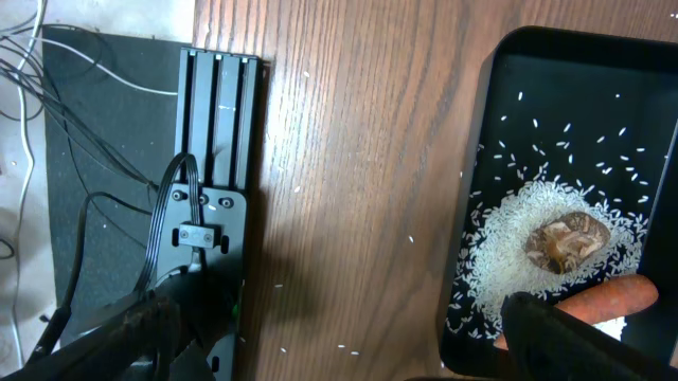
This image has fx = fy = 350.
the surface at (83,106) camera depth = 11in.
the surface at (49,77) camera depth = 11in.
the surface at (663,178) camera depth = 11in.
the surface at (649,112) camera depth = 11in.
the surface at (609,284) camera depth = 11in.
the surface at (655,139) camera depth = 11in.
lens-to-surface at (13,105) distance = 11in.
